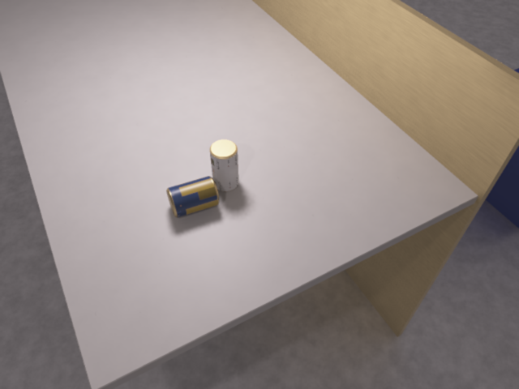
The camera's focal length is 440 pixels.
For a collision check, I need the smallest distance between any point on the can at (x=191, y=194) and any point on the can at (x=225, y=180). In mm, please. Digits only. 11
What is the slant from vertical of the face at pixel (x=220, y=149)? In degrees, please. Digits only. 90
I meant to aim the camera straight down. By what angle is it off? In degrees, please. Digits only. 41
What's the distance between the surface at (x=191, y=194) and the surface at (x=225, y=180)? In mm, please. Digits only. 102
